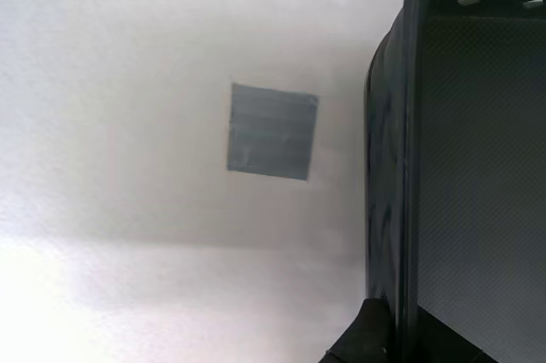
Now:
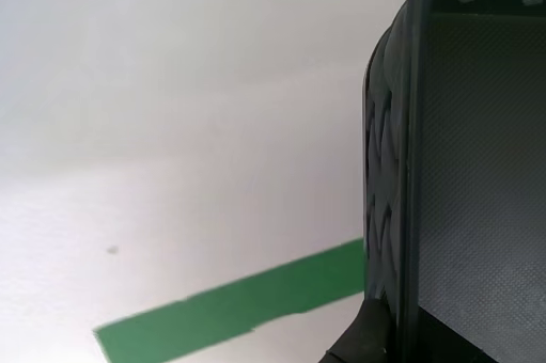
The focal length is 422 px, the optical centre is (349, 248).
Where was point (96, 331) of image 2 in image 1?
out of view
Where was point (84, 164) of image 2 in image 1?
out of view
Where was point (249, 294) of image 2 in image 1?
out of view
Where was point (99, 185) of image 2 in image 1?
out of view
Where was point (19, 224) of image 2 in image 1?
out of view
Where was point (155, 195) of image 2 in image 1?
out of view
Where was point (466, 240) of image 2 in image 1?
moved
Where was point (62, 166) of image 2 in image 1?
out of view
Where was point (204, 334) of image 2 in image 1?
out of view
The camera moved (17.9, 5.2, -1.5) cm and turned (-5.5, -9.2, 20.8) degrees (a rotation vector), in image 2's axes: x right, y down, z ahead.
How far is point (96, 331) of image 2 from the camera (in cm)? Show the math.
In image 1: out of view, so can't triangulate
Depth by eye ≈ 17.7 cm
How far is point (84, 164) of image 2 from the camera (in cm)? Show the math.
In image 1: out of view, so can't triangulate
Depth by eye ≈ 16.1 cm
